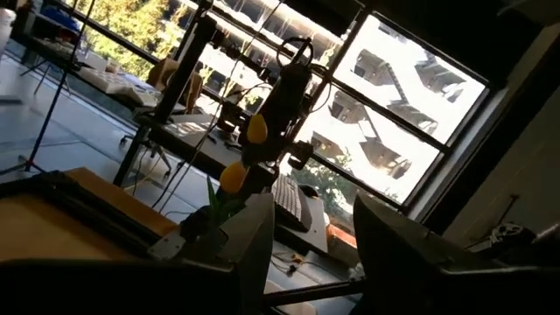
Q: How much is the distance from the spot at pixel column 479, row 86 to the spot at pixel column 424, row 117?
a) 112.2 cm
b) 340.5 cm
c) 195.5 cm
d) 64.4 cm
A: d
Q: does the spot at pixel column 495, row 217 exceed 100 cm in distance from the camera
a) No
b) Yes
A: b
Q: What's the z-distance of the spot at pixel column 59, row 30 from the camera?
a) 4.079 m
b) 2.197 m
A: b
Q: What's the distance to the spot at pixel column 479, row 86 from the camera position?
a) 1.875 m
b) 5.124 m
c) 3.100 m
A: c
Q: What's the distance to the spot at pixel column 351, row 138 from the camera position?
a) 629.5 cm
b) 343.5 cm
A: b
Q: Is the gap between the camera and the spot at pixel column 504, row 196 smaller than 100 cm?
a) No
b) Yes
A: a
